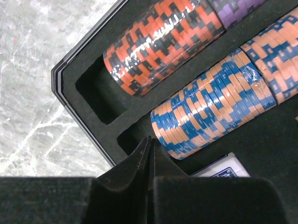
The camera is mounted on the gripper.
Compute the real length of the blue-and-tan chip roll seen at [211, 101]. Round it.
3 inches end to end.
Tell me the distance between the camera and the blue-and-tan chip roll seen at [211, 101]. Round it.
The depth is 5 inches.
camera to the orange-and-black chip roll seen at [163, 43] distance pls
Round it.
The orange-and-black chip roll seen at [163, 43] sits about 5 inches away.
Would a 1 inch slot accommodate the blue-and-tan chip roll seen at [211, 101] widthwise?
nope
